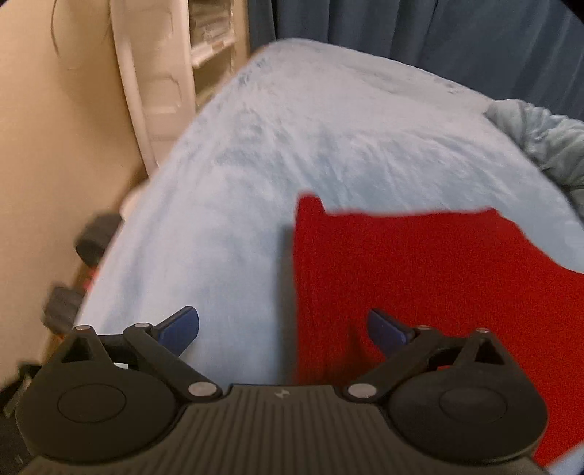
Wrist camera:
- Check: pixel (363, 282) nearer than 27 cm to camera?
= Yes.
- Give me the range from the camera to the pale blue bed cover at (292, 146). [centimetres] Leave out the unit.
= 39.1
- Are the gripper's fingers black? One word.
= Yes
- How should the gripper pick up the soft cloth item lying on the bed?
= Pinch a raised fold or edge gently and lift slowly so the fabric doesn't snag or stretch.
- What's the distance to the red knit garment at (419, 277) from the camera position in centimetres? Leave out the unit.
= 20.8
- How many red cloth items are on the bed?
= Just one
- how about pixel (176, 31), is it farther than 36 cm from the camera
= Yes.
